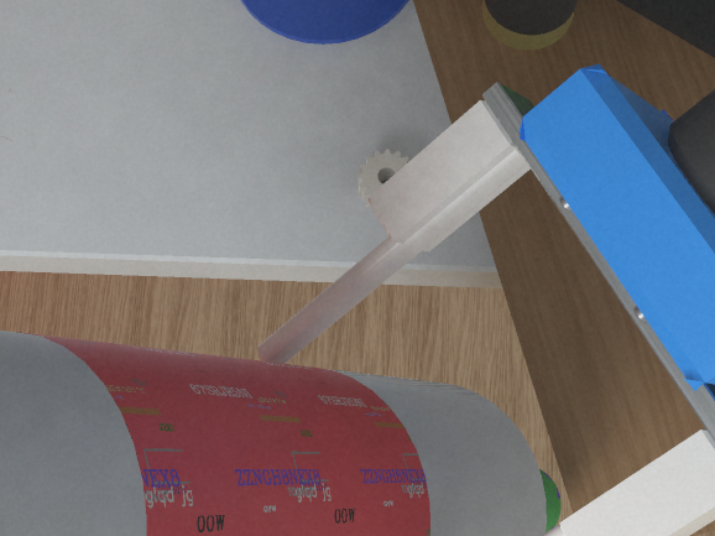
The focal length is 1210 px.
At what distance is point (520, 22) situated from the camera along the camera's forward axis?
556mm

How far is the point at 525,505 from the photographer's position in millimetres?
387

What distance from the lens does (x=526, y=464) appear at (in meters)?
0.397

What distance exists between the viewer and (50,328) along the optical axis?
4.114ft

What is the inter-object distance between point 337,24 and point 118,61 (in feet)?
0.354

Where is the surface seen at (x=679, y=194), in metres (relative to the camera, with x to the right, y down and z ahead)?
(0.074, -0.017, 0.284)

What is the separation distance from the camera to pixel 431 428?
357 mm

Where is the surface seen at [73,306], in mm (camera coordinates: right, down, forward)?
(-298, 40, 1260)

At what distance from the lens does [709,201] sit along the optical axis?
11.23 inches

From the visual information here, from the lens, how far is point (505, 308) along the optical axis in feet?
4.085

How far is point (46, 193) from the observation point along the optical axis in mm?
566
